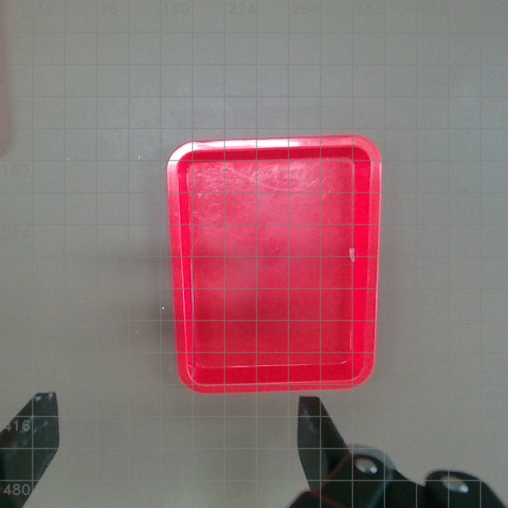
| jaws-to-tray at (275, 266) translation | Right by 10.4cm / up by 0.0cm / forward by 39.1cm. |
